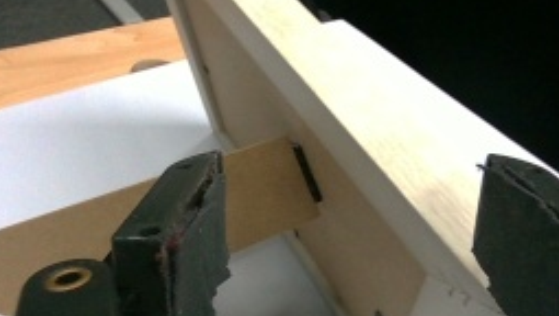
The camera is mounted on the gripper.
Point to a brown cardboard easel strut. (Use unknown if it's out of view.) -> (62, 238)
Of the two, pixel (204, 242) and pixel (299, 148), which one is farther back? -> From the camera's viewpoint, the farther of pixel (204, 242) and pixel (299, 148) is pixel (299, 148).
